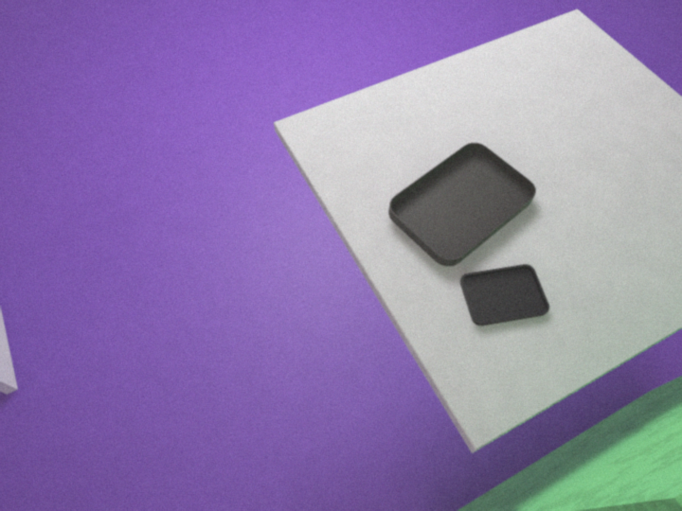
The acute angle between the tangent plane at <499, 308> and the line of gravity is 90°.
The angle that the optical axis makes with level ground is 60°.
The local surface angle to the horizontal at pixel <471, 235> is 0°.
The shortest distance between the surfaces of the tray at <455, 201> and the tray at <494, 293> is 3 cm.
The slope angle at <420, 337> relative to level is 0°.
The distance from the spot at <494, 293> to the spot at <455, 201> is 21 cm.
